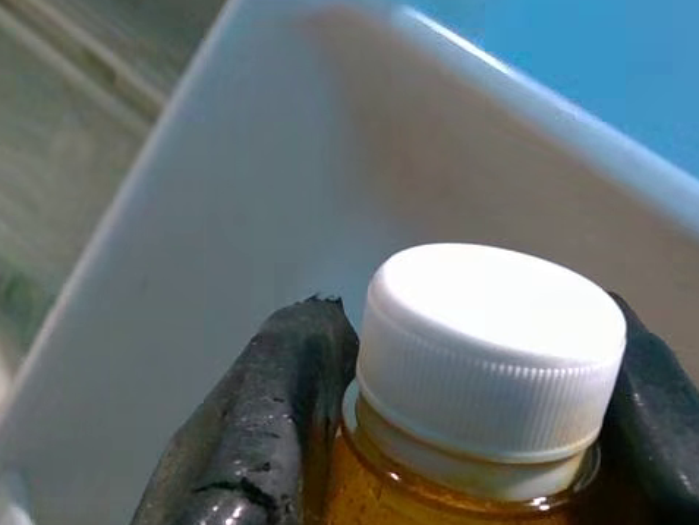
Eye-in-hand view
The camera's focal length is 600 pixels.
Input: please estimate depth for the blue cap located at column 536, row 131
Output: I'd need a view that shows the blue cap, and this one doesn't.
